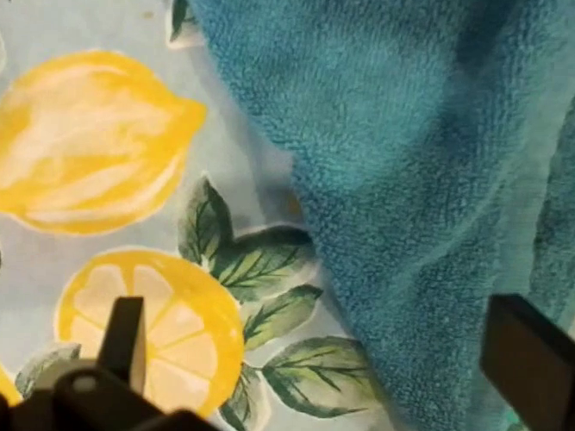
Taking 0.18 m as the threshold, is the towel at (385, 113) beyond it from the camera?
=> Yes.
